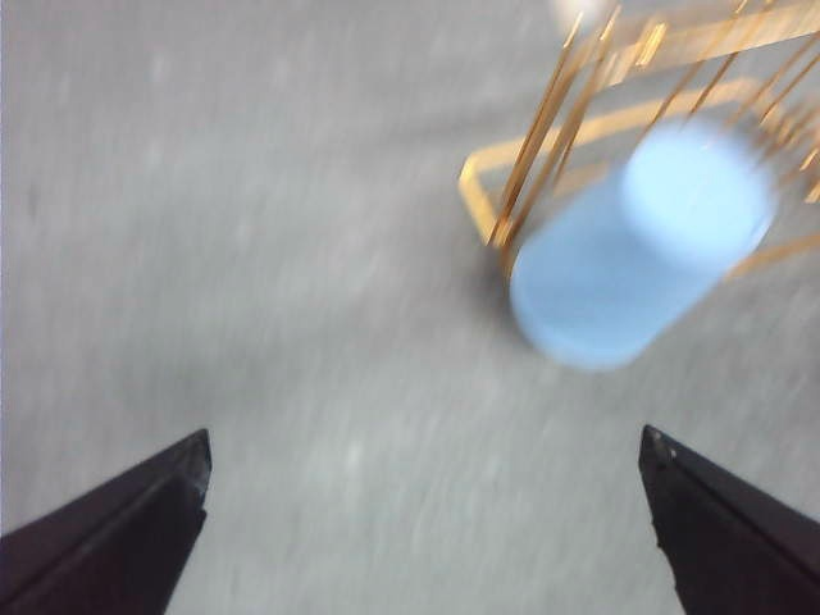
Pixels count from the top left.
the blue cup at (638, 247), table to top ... 14.5 centimeters
